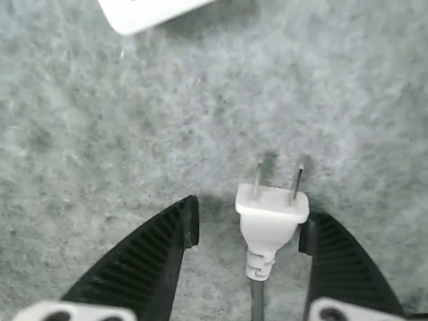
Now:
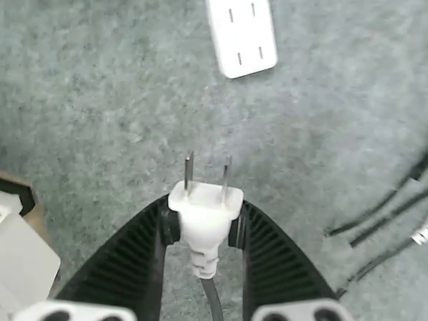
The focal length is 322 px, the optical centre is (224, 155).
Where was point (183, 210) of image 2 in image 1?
moved
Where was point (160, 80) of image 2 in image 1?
[37, 47]
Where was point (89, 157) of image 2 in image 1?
out of view
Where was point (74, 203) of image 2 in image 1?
out of view
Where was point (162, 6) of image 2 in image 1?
out of view
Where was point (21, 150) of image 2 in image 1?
out of view
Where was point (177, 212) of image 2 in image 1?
moved
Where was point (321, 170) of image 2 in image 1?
[389, 210]
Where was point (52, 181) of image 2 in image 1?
out of view
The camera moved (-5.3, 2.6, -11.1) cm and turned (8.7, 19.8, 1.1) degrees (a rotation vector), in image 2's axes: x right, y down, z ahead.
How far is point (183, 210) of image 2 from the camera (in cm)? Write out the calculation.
Same point in image 1: it moved, so can't triangulate
Depth ≈ 11.3 cm
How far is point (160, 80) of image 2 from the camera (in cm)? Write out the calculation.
Same point in image 1: (37, 47)
Lens distortion: small
With the camera's turn undone = (37, 47) rotated by (-8.7, -19.8, -1.1) degrees = (-146, 79)
Parallax in x = -146 - 160 = -306 px
Pixels from centre = -146 - 224 = -370 px
Depth = (focal length * move right - pixels from centre * move ahead) / parallax = (322 * (-5.3) - (-370) * (-11.1)) / (-306) = (-1706.6 - 4107) / (-306) = -5813.6 / (-306) = 19.0 cm
